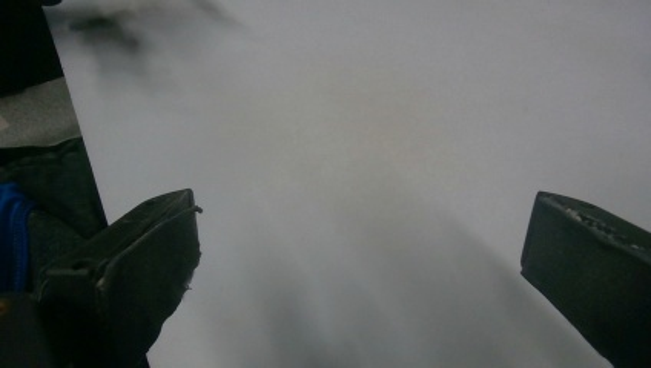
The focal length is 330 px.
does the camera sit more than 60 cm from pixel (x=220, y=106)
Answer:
no
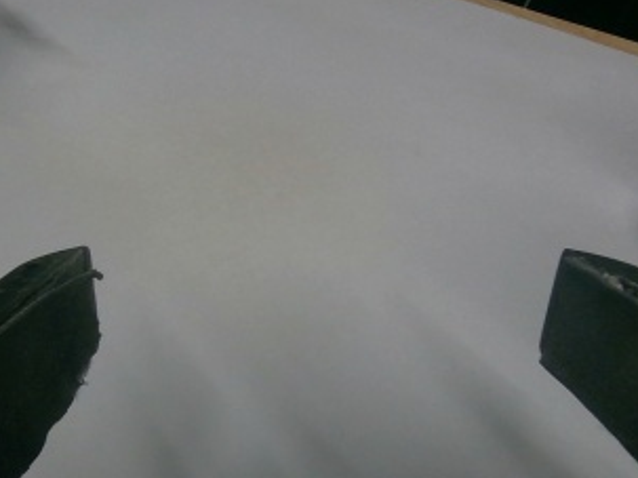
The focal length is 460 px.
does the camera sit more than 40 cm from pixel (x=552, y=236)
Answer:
no
